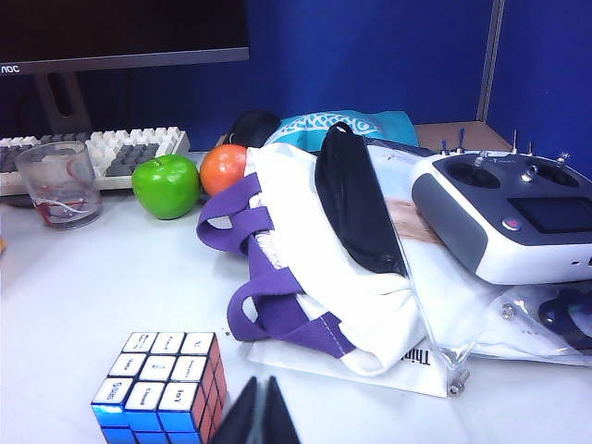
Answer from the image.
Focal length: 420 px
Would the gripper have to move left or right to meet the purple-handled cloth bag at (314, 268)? right
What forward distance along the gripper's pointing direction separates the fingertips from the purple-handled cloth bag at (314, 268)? about 211 mm
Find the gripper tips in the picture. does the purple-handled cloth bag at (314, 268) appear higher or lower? higher
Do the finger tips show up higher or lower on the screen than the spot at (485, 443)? higher
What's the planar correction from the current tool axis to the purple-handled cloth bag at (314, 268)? right: 16 mm / down: 132 mm
